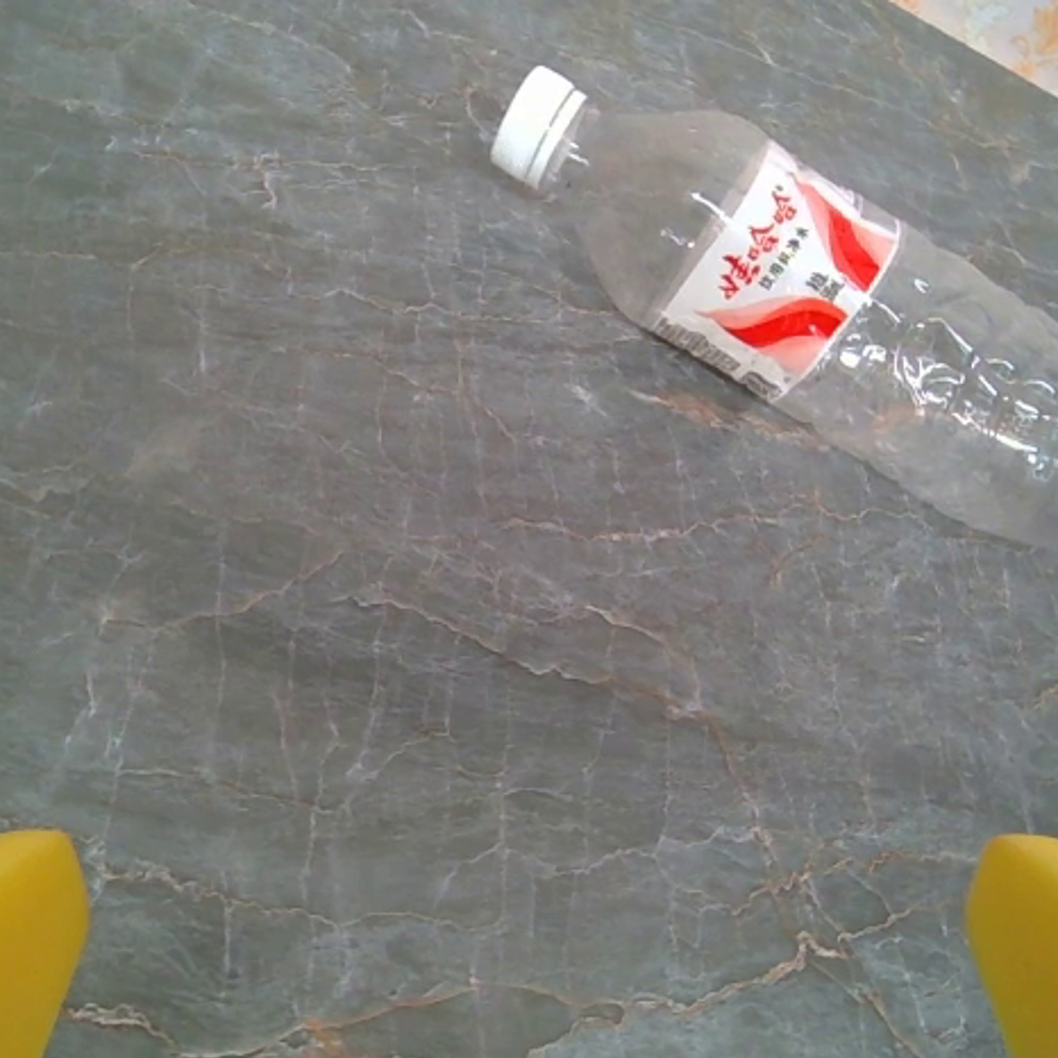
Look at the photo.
Does the left half of the photo contain more or less of the white-capped bottle seen at [723, 244] than the right half?
Options: more | less
less
Would shoving the white-capped bottle seen at [723, 244] leftward bring it closer to the middle of the picture?
Options: no | yes
yes
Would it be wrong to say the red-and-white label seen at [793, 262] is in the left half of the picture?
Options: yes | no
yes
